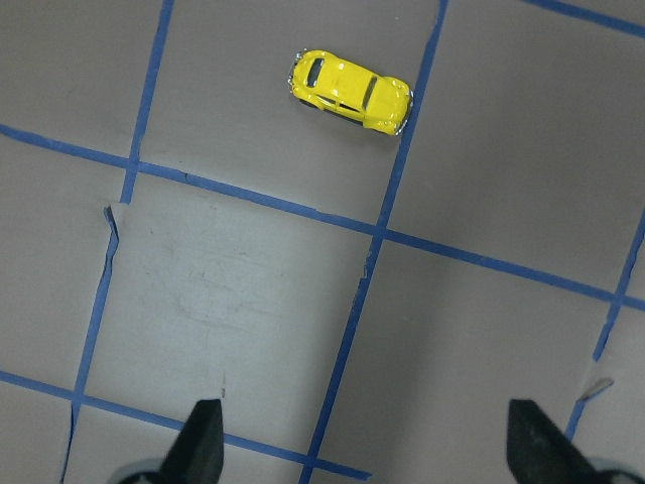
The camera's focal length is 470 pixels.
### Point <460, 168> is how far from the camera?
Around 43.6 centimeters.

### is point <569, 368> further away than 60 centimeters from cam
No.

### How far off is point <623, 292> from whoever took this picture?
Around 44.9 centimeters.

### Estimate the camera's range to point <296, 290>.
Around 44.7 centimeters.

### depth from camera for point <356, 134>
Around 43.3 centimeters.

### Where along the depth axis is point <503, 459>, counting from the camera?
Around 46.5 centimeters.

